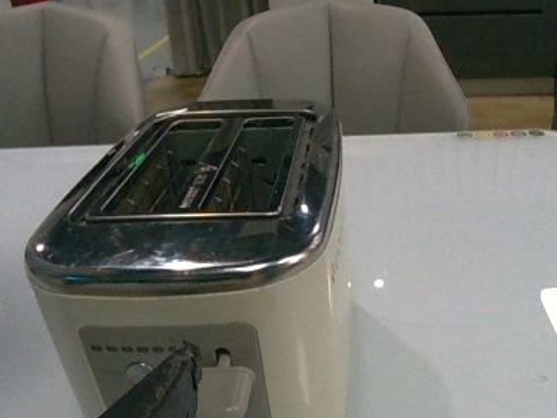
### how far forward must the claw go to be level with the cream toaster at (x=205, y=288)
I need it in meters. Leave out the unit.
0.124

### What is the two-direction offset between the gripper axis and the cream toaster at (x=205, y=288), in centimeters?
7.7 to the left; 7.9 down

